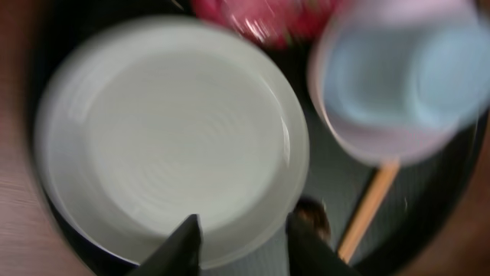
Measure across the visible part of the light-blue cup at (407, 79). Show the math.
Actual span ≈ 5.7 cm
Opposite edges: (404, 28), (410, 126)
Span in the image = sqrt((410 - 404)^2 + (126 - 28)^2) = 98 px
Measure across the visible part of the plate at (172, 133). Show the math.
Actual span ≈ 20.6 cm
Opposite edges: (35, 129), (307, 153)
Span in the image = sqrt((307 - 35)^2 + (153 - 129)^2) = 273 px
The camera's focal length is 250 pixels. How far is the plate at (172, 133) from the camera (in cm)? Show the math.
Depth = focal length * actual span / span in the image = 250 * 20.6 / 273 = 18.9 cm
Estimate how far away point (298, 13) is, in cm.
17.7
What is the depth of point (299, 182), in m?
0.220
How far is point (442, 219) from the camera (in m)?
0.242
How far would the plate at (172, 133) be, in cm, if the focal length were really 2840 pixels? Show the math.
Depth = focal length * actual span / span in the image = 2840 * 20.6 / 273 = 214.3 cm
